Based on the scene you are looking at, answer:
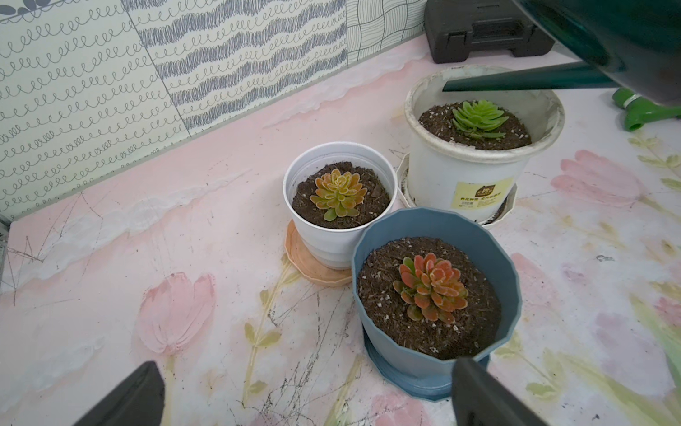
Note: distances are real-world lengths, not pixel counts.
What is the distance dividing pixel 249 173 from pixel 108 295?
0.279m

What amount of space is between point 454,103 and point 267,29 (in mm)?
392

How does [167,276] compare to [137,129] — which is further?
[137,129]

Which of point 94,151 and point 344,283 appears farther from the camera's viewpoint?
point 94,151

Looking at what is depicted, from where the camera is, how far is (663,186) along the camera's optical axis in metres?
0.471

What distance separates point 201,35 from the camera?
0.528m

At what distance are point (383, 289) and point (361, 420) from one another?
134 millimetres

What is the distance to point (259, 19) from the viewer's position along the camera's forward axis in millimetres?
569

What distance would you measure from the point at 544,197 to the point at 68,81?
0.769m

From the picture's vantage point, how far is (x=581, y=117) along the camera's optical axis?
0.566 meters

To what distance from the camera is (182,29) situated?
0.506m

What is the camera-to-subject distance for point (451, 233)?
319 mm

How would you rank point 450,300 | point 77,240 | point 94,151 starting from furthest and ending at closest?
point 94,151, point 77,240, point 450,300

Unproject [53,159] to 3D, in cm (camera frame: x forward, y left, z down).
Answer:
(51.1, 53.9, -9.3)

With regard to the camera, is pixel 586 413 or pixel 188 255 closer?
pixel 586 413

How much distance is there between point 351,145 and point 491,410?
1.092 ft

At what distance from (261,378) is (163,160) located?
44.8 cm

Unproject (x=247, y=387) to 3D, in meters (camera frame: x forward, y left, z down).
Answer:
(0.341, 0.108, 0.186)

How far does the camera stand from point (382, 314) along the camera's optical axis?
0.940 feet

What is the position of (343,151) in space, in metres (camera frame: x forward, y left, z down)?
(0.395, -0.002, -0.075)

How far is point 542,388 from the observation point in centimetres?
33.7

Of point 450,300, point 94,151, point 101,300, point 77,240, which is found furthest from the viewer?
point 94,151

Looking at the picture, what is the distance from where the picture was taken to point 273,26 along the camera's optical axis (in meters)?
0.594
